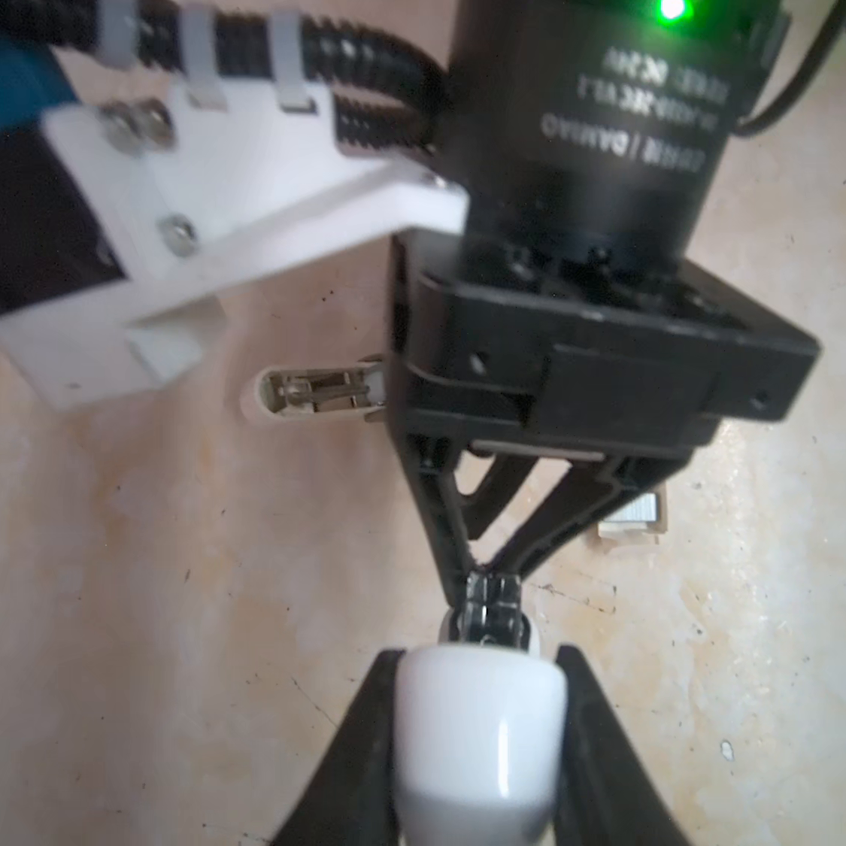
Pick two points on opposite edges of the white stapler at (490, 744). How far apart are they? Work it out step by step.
True span ≈ 2.3 cm
Opposite edges: (393, 744), (562, 744)
Span in the image = 562 - 393 = 169 px
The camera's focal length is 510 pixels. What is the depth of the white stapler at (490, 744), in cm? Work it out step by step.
Distance = focal length × true span / span in the image = 510 × 2.3 / 169 = 6.9 cm
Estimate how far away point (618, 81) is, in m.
0.08
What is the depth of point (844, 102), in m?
0.27
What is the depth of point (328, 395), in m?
0.22
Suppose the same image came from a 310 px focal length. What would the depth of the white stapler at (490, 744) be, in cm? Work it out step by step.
Distance = focal length × true span / span in the image = 310 × 2.3 / 169 = 4.2 cm
